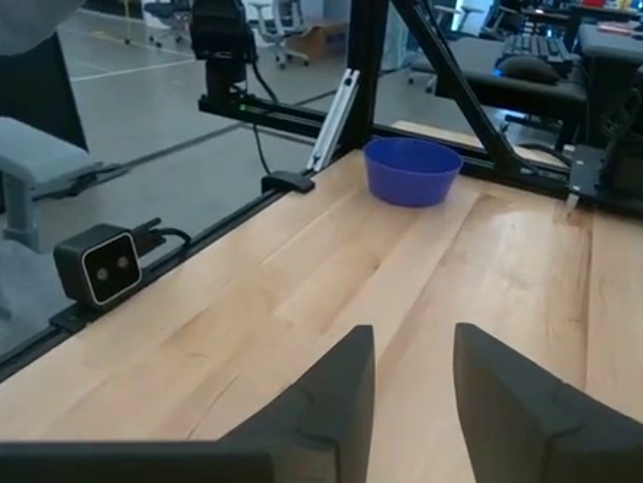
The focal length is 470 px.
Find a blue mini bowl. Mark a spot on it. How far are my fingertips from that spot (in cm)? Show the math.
Where the fingertips would meet: pixel (418, 345), depth ≈ 10.9 cm
Blue mini bowl: pixel (426, 159), depth ≈ 60.1 cm
Ahead = object depth - fingertip depth = 60.1 - 10.9 = 49.2 cm
Right of the fingertips ≈ 5.8 cm
Down from the fingertips ≈ -15.3 cm
Total distance = √(ahead² + right² + down²) = √(49.2² + 5.8² + (-15.3)²) = 51.8 cm
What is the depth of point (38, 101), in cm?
189.7
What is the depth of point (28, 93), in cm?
184.6
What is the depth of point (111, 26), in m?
5.363
